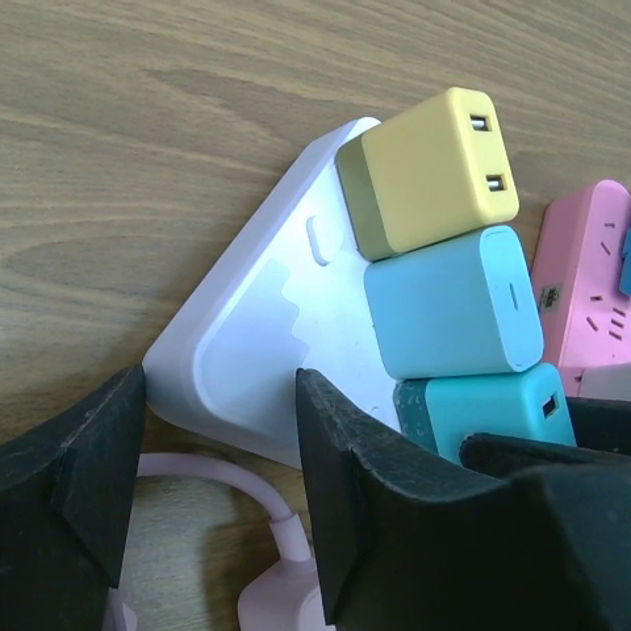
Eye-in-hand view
The side of the gripper that the plug at (x=283, y=601) is on is the right.
From the end effector fingertips to the yellow adapter it is 0.08 metres.
